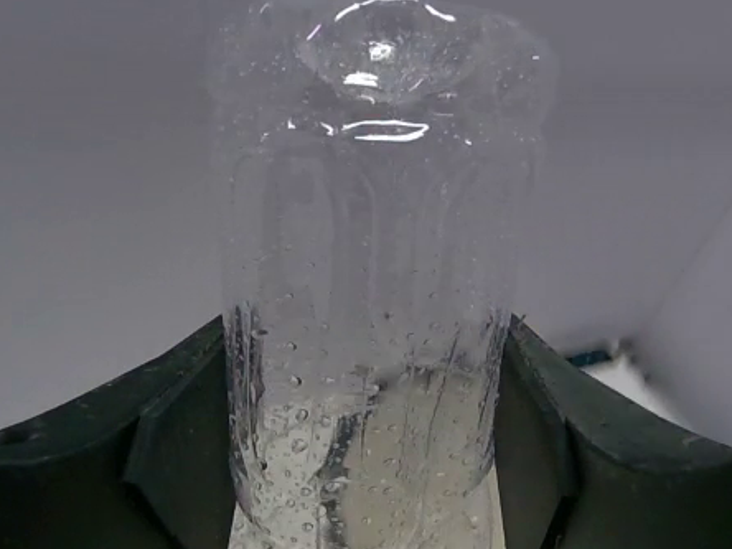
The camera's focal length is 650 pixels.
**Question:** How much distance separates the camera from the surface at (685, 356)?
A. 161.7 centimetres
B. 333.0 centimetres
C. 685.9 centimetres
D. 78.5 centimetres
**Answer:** D. 78.5 centimetres

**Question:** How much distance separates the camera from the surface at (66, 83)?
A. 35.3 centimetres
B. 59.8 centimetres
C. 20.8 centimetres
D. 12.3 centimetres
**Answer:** A. 35.3 centimetres

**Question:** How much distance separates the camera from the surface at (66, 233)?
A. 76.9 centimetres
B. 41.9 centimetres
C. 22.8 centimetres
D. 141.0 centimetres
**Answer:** B. 41.9 centimetres

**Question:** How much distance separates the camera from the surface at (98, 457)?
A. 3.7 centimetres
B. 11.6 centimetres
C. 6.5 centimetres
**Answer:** C. 6.5 centimetres

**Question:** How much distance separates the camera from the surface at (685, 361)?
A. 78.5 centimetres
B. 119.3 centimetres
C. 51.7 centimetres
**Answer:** A. 78.5 centimetres

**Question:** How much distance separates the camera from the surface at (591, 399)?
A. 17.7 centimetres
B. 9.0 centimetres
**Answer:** B. 9.0 centimetres

